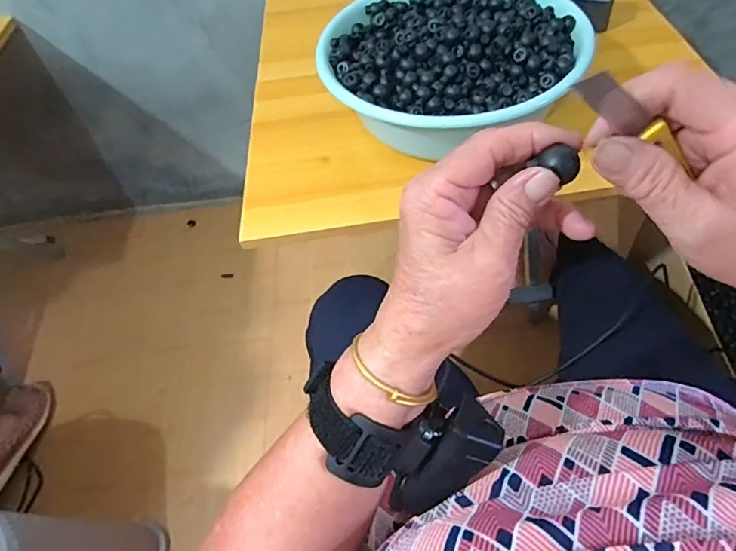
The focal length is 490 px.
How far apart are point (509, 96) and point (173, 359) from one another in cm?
82.0

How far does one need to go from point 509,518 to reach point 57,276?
3.864 feet

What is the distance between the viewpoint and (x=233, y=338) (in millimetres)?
1009

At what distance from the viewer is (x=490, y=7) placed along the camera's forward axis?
542mm

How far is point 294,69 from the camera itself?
2.212 ft

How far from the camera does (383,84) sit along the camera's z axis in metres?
0.499

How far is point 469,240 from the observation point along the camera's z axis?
0.209 metres

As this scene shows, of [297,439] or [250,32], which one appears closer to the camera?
[297,439]

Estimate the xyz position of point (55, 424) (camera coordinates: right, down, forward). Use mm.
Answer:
(-559, 268, 952)

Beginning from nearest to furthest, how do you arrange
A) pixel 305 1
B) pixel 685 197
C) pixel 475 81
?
pixel 685 197
pixel 475 81
pixel 305 1

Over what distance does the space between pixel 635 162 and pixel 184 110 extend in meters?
1.013

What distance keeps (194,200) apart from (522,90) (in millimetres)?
946

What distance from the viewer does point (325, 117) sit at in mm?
604

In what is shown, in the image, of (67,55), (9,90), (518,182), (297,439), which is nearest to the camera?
(518,182)

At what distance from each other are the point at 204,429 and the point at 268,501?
2.442ft

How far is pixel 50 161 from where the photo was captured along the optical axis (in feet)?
3.933

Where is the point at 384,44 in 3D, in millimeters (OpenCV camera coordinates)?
(19, -252, 525)

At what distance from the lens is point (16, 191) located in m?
1.202

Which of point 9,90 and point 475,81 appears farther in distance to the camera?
point 9,90

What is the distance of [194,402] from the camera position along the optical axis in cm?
95.8

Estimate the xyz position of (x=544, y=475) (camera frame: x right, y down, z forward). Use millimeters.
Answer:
(92, 103, 251)

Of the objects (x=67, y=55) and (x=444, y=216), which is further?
(x=67, y=55)

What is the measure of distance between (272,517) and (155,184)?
108.6 centimetres
